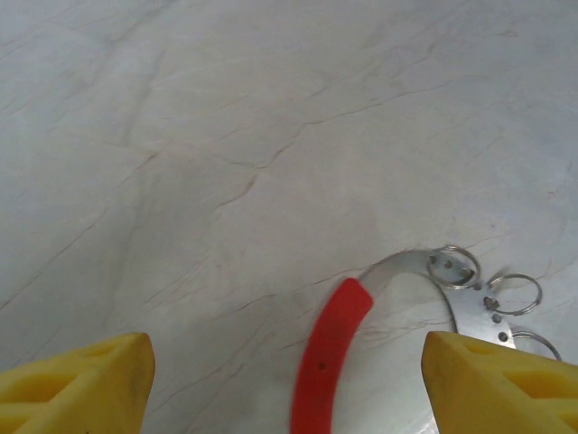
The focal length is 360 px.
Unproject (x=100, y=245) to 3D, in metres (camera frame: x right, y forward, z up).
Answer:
(-0.089, 0.171, -0.013)

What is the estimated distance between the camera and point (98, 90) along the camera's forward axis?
198 mm

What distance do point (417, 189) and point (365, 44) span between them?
96 millimetres

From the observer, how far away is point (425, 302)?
0.165 m

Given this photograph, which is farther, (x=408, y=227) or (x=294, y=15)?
(x=294, y=15)

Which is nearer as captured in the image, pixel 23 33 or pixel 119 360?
pixel 119 360

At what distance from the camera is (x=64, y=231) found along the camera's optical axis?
172mm

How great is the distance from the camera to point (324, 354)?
0.157 m

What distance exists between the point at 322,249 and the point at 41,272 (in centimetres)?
13.4

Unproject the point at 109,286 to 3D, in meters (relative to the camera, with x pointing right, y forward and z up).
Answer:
(-0.081, 0.165, -0.032)

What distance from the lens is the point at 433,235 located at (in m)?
0.175

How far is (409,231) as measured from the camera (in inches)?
6.92

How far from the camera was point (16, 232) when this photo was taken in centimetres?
17.2

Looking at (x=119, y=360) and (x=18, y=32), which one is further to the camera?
(x=18, y=32)

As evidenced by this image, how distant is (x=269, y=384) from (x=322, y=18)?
20.8 centimetres

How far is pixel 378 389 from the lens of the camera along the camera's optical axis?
15.3 cm

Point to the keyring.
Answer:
[330,348]

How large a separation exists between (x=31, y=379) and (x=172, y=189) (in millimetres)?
120
